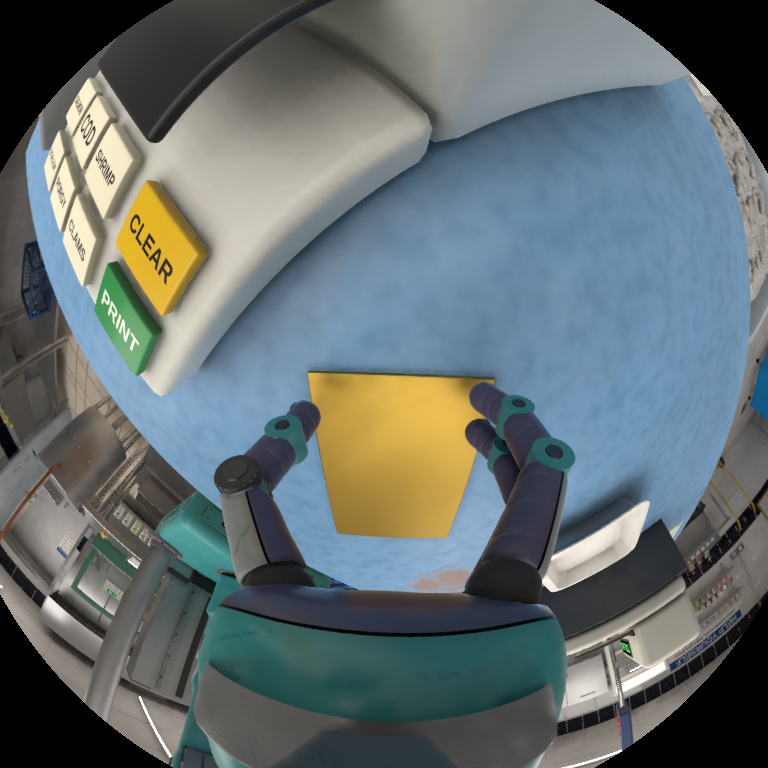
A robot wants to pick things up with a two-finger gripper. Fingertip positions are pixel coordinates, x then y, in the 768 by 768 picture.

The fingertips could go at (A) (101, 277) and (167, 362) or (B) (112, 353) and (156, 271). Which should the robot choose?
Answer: A

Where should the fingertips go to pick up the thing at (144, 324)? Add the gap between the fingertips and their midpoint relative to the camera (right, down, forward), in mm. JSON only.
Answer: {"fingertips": [[111, 240], [157, 390]], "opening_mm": 83, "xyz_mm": [-124, -33, 82]}

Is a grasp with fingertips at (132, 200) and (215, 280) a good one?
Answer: Yes

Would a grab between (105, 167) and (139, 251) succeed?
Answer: No

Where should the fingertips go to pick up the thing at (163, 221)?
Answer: [[122, 218], [214, 292]]

